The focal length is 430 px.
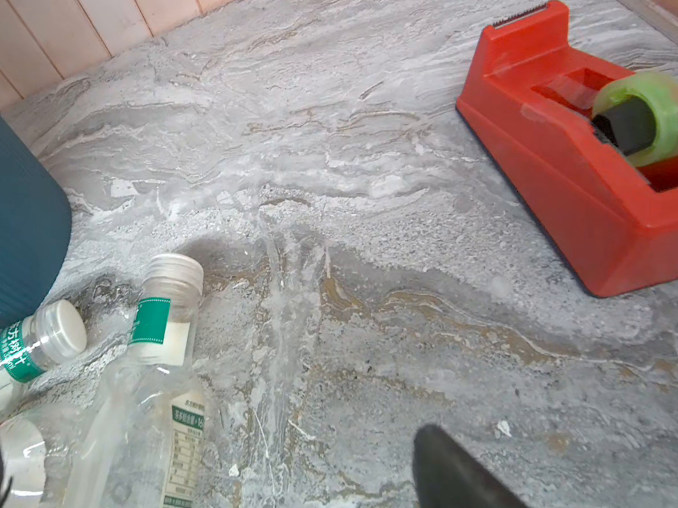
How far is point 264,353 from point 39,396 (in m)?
0.176

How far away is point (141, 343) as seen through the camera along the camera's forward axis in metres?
0.241

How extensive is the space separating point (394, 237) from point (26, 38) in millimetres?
508

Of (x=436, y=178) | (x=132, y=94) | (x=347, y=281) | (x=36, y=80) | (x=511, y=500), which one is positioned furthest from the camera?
(x=36, y=80)

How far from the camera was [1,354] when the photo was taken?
0.820 feet

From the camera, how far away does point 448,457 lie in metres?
0.096

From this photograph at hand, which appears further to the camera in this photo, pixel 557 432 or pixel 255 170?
pixel 255 170

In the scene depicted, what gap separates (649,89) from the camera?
0.796ft

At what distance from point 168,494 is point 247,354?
92 mm

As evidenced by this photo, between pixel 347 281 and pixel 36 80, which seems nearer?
pixel 347 281

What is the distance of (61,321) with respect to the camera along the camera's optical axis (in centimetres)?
26.3

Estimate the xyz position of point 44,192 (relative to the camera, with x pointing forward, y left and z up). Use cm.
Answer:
(31.7, 25.2, 4.7)

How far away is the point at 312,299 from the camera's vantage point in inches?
11.69

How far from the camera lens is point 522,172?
29.2 cm

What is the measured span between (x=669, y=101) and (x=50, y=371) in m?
0.392

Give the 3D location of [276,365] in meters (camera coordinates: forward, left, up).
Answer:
(0.280, 0.041, -0.066)

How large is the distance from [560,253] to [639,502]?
0.369 ft

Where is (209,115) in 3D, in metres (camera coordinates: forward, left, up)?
(0.390, 0.123, 0.125)

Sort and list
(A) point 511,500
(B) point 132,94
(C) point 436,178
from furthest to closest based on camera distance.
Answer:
(B) point 132,94 > (C) point 436,178 > (A) point 511,500

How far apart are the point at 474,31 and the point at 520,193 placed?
153 millimetres

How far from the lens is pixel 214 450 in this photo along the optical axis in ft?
0.856

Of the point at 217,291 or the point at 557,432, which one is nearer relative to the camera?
the point at 557,432

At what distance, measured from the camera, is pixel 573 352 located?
27.2cm
